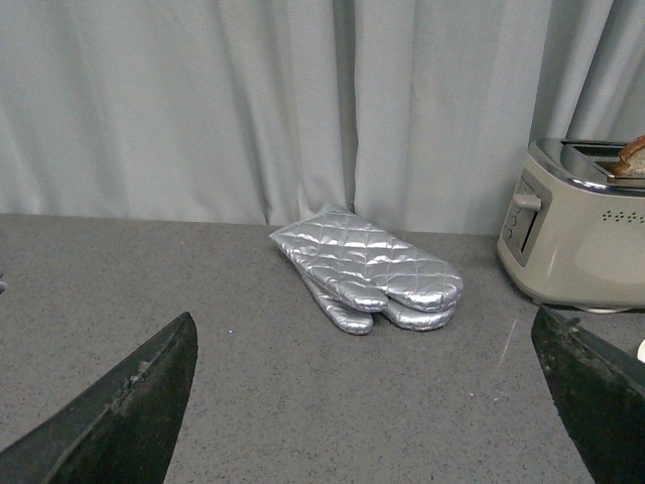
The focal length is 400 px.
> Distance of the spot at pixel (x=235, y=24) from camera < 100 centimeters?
yes
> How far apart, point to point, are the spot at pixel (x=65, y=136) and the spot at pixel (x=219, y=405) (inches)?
around 20.3 inches
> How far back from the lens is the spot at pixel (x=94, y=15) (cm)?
around 54.3 centimeters
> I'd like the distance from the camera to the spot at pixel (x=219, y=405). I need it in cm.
around 40.1 centimeters
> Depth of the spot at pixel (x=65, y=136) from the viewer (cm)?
around 63.9 centimeters
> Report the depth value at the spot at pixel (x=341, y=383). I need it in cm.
around 42.9 centimeters
